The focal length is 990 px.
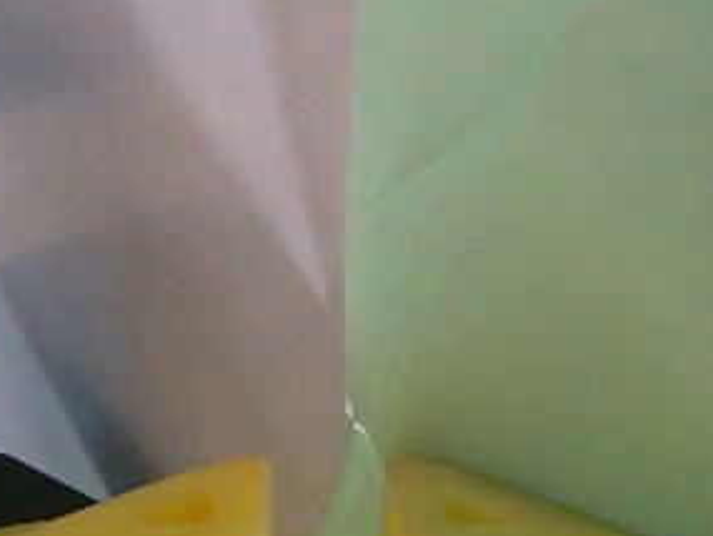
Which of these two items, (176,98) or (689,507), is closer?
(689,507)

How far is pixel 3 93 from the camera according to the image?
15.1 cm

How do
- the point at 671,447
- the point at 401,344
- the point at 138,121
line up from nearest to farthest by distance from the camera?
1. the point at 671,447
2. the point at 401,344
3. the point at 138,121

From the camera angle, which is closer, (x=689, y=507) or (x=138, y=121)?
(x=689, y=507)

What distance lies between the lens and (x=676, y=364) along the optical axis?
0.07 metres

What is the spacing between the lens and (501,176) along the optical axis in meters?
0.08

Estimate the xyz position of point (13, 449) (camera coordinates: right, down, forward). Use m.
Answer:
(-0.070, 0.037, 0.204)

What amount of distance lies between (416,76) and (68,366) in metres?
0.10

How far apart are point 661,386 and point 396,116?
3.1 cm

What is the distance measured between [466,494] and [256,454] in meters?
0.04

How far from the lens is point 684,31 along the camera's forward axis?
62 millimetres

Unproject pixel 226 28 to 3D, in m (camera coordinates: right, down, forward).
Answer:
(-0.014, -0.025, 0.100)

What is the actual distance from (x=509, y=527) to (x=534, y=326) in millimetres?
16

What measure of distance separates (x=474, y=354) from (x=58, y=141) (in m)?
0.08

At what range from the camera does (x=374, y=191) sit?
90mm

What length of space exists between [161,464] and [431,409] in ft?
0.21

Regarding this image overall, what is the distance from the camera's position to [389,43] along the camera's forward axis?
0.08 meters

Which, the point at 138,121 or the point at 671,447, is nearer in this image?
the point at 671,447

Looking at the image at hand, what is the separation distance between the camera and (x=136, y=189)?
12.6cm

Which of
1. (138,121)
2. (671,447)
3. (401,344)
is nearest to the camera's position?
(671,447)

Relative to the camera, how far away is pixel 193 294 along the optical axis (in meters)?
0.12

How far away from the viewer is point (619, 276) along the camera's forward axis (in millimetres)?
72

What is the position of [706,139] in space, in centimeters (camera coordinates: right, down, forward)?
(2.2, -0.8, 6.3)
